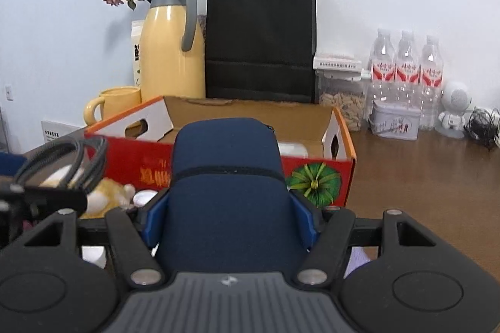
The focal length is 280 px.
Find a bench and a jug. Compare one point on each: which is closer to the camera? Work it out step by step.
Bench: pixel (438, 187), depth ≈ 31.9 cm
Jug: pixel (171, 51), depth ≈ 52.8 cm
Comparison: 31.9 < 52.8
Answer: bench
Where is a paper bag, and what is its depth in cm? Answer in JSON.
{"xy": [260, 39], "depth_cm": 60.2}
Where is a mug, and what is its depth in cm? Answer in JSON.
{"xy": [115, 102], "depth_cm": 55.6}
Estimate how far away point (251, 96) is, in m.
0.643
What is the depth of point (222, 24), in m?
0.628
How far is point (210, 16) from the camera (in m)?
0.632
